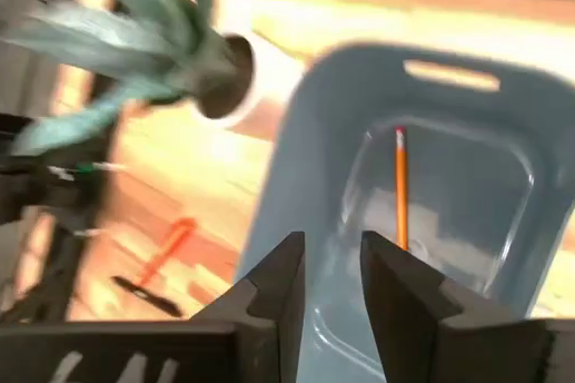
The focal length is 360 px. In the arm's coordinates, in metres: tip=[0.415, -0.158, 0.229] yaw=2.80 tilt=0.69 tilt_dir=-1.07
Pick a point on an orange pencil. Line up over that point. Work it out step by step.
Orange pencil: at (402, 189)
Spot straight below the gripper: (460, 225)
Offset right in the image ≈ -0.049 m
Offset up in the image ≈ 0.033 m
Image right, in the arm's axes = (cos(yaw), sin(yaw)) = (cos(2.80), sin(2.80)) = (-0.942, 0.335)
Image up, in the arm's axes = (-sin(yaw), cos(yaw)) = (-0.335, -0.942)
Move = offset right · image right + offset up · image up = -0.049 · (-0.942, 0.335) + 0.033 · (-0.335, -0.942) = (0.035, -0.048) m
New position = tip + move = (0.415, -0.158) + (0.035, -0.048) = (0.450, -0.206) m
Distance to move = √(0.035² + (-0.048)²) = 0.059 m
Already lined up (within 0.02 m)? 0.059 ≥ 0.02, so no
